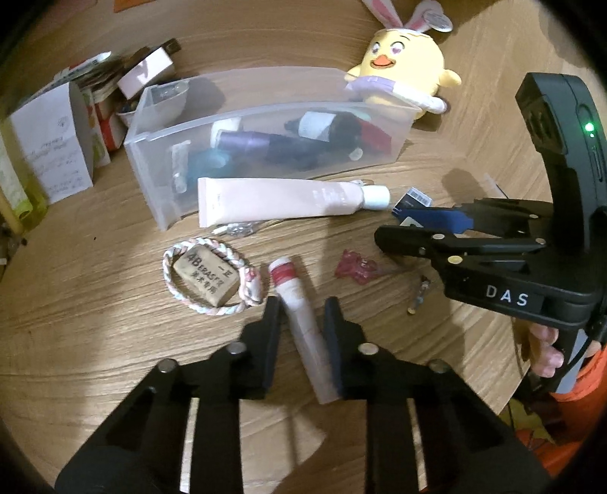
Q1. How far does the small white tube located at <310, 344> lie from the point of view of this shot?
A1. 107 mm.

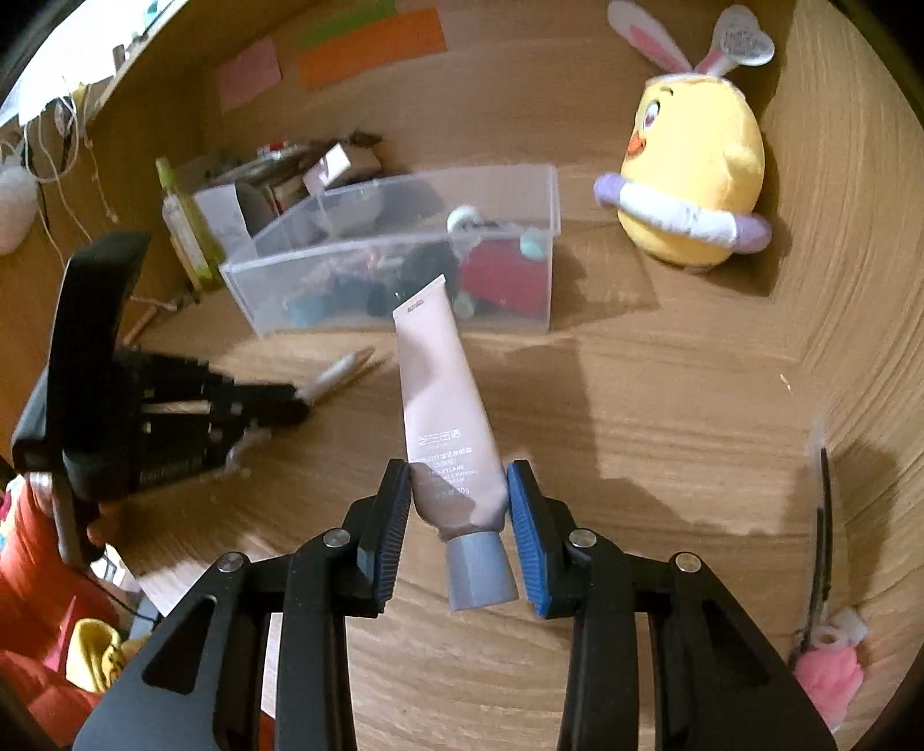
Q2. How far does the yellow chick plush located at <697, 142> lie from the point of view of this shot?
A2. 160 mm.

